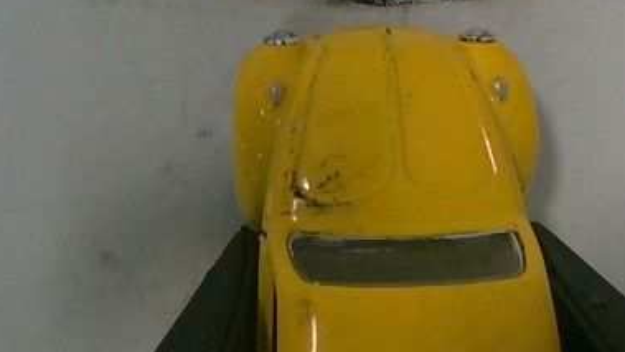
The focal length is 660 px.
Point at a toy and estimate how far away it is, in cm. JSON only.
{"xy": [393, 255], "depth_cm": 8.1}
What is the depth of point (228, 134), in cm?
11.4
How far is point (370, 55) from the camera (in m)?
0.10
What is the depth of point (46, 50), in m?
0.12
